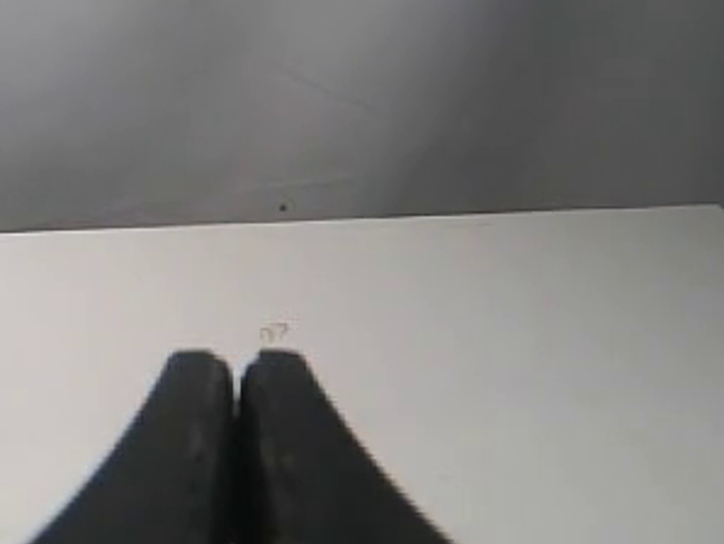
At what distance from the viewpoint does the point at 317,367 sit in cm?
56.2

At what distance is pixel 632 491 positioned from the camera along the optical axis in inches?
19.18

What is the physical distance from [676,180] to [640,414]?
540 mm

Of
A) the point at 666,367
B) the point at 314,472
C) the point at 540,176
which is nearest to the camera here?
the point at 314,472

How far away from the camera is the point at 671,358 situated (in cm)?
57.9

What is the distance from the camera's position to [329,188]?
98.9cm

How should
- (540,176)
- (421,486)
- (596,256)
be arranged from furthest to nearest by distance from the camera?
(540,176)
(596,256)
(421,486)

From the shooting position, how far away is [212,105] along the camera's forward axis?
36.96 inches

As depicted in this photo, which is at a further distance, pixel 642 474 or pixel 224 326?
pixel 224 326

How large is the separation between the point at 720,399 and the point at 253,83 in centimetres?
49.9

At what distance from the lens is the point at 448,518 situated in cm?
46.8

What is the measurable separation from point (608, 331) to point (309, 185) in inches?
16.81

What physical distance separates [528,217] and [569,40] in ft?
0.977

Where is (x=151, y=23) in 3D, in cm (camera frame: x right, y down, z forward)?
(-16.0, -19.1, 89.7)

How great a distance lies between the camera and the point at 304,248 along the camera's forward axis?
2.217ft

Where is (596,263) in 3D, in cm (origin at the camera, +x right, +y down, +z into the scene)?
(12.4, -0.6, 66.6)

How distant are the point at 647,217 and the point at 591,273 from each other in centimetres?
8.5

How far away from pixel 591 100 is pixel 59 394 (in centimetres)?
59.3

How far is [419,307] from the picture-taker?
61.7 centimetres

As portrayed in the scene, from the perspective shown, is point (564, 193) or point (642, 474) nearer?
point (642, 474)

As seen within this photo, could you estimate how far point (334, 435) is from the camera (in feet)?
0.328

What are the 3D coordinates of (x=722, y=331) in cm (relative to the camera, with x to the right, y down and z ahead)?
(17.0, 2.7, 60.3)

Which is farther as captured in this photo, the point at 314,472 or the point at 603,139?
the point at 603,139
